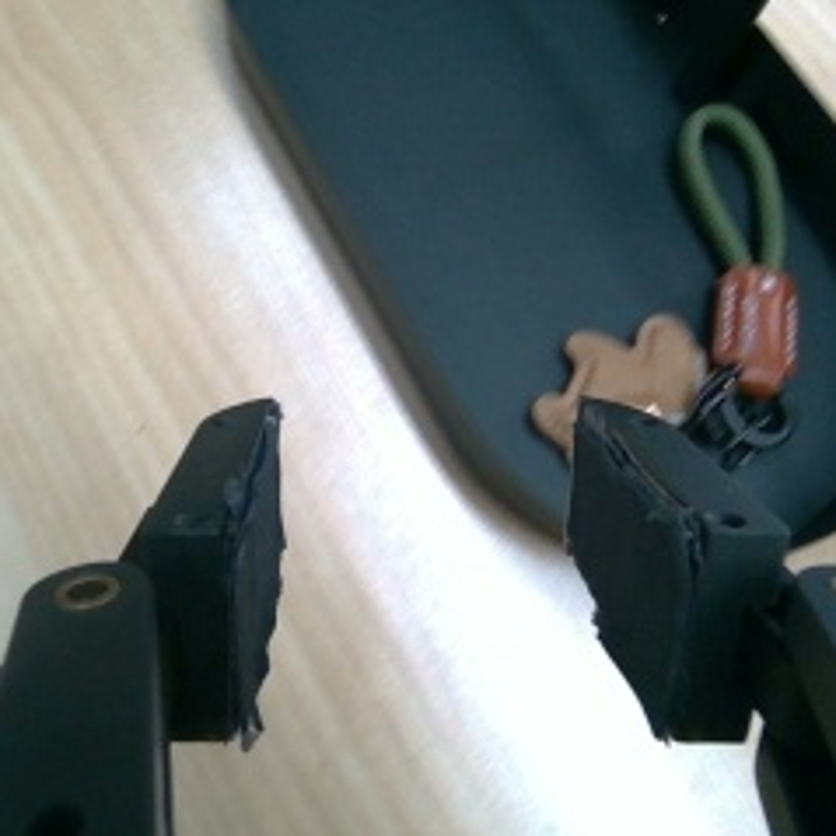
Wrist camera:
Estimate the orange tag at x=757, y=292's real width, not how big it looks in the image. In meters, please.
The orange tag at x=757, y=292 is roughly 0.025 meters across.
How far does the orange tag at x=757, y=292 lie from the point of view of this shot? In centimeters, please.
From the lens, the orange tag at x=757, y=292 is about 24.3 centimeters away.
